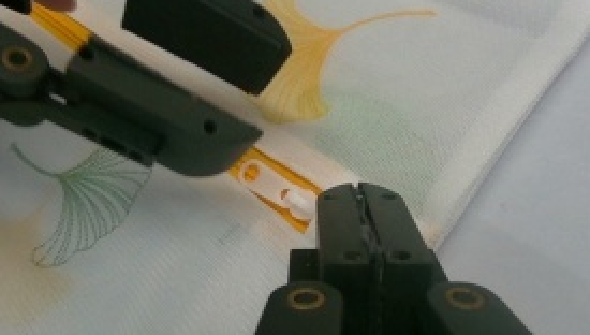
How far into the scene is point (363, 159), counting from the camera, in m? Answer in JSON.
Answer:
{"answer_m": 0.125}
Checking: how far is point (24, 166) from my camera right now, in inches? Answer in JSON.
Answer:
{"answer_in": 6.3}
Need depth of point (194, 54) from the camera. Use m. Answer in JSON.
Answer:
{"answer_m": 0.130}
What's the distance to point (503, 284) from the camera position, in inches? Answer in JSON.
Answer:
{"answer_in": 4.0}
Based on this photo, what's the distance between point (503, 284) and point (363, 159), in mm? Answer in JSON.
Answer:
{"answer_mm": 46}
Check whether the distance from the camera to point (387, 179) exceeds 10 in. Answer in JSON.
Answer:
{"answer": false}
